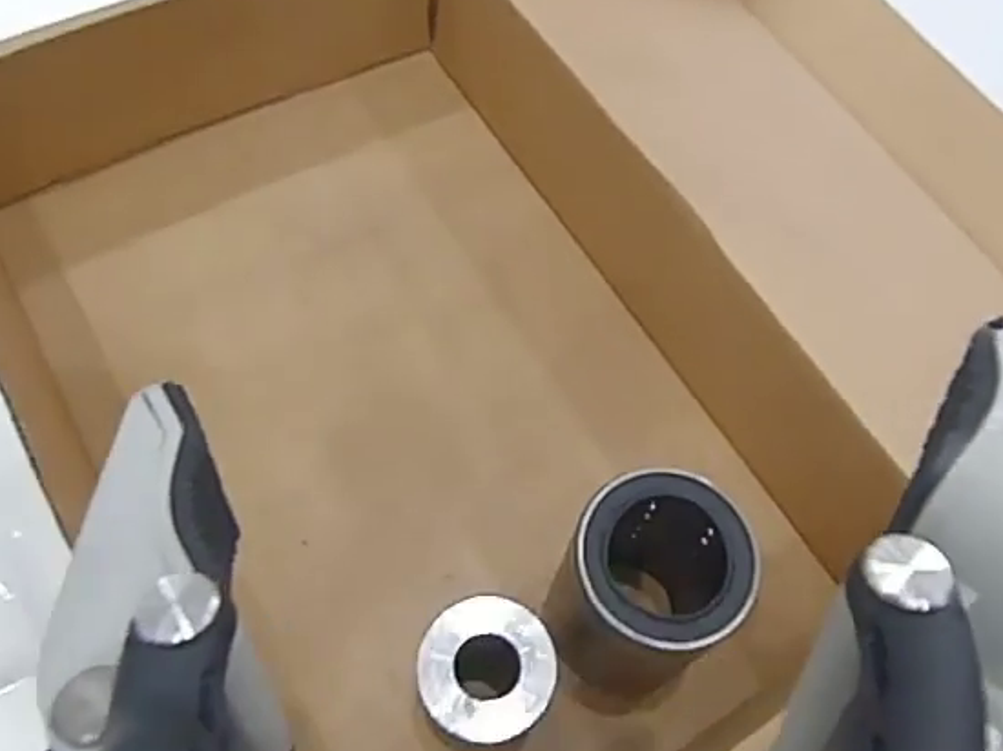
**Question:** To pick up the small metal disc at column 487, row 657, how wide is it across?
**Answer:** Roughly 3.8 cm

